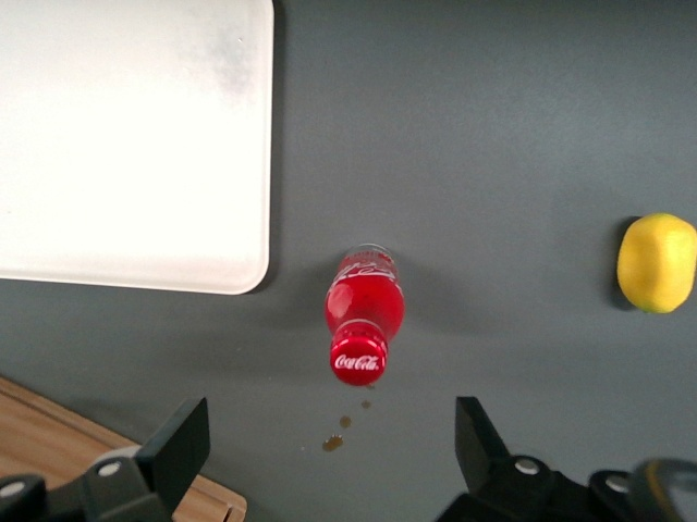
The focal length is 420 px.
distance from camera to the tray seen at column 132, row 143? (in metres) The tray seen at column 132, row 143 sits about 0.364 m away.
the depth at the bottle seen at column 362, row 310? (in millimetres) Around 228 mm.
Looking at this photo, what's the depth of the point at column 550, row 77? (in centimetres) I'd say 34.2 cm.
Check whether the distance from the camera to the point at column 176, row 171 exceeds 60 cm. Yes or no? no
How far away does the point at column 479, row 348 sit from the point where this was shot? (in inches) The point at column 479, row 348 sits about 15.3 in away.
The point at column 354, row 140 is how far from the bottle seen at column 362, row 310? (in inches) Looks like 7.2 in.
